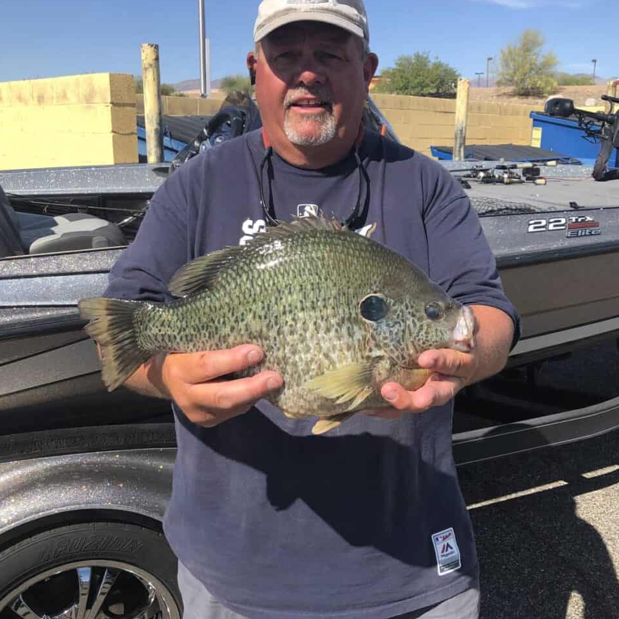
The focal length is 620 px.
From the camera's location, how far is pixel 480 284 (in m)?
1.44

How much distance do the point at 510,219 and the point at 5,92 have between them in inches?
537

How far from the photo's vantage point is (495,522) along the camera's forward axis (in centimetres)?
348

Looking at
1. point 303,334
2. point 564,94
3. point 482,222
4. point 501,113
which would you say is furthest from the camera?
point 564,94

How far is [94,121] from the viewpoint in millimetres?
11555

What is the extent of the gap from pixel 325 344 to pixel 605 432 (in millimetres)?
2675

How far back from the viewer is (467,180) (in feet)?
16.0

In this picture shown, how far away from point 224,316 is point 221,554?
2.18ft

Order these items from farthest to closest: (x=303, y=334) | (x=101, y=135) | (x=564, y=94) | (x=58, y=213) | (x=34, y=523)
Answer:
(x=564, y=94)
(x=101, y=135)
(x=58, y=213)
(x=34, y=523)
(x=303, y=334)

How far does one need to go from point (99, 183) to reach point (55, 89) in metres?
8.80

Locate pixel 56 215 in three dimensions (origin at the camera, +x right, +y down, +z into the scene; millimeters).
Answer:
(-1771, -654, 4330)

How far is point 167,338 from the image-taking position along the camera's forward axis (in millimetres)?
1242

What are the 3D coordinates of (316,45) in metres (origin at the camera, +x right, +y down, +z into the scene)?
(0.02, -0.62, 1.45)

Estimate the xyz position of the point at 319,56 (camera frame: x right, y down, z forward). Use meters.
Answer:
(0.02, -0.60, 1.46)

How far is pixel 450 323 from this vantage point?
1.21 meters

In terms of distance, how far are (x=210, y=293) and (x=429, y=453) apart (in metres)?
0.73

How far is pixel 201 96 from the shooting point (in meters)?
18.5

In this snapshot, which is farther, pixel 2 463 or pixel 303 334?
pixel 2 463

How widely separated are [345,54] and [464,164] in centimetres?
477

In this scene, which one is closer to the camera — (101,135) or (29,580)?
(29,580)

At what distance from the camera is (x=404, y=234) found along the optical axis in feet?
4.96

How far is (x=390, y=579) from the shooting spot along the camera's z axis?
150 centimetres
